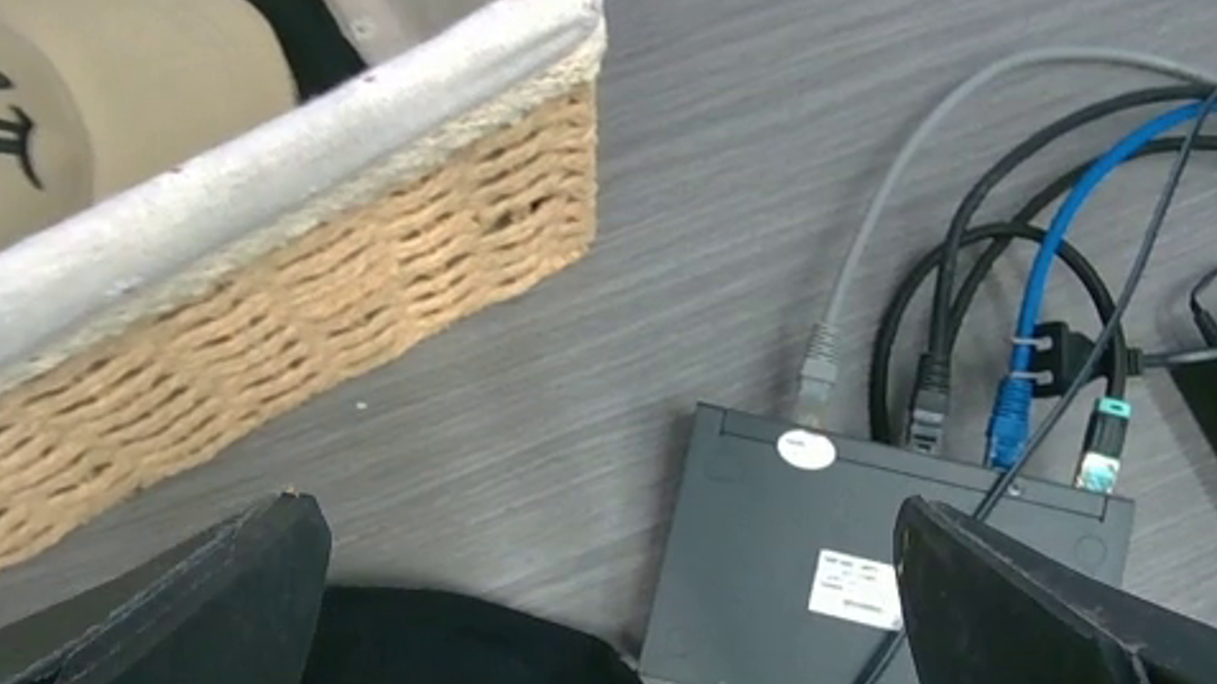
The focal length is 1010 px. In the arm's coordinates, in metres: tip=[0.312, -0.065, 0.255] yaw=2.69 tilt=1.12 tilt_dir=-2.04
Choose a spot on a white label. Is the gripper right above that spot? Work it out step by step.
White label: at (855, 588)
Spot straight below the gripper: (588, 589)
Gap right in the image ≈ 0.093 m
Gap up in the image ≈ -0.002 m
Image right, in the arm's axes = (cos(yaw), sin(yaw)) = (cos(2.69), sin(2.69)) = (-0.900, 0.436)
Image up, in the arm's axes = (-sin(yaw), cos(yaw)) = (-0.436, -0.900)
Move = gap right × image right + gap up × image up = 0.093 × (-0.900, 0.436) + (-0.002) × (-0.436, -0.900) = (-0.083, 0.042) m
Target = tip + move = (0.312, -0.065) + (-0.083, 0.042) = (0.229, -0.023) m
Distance to move = √((-0.083)² + 0.042²) = 0.093 m
Lined up (within 0.02 m)? 0.093 ≥ 0.02, so no
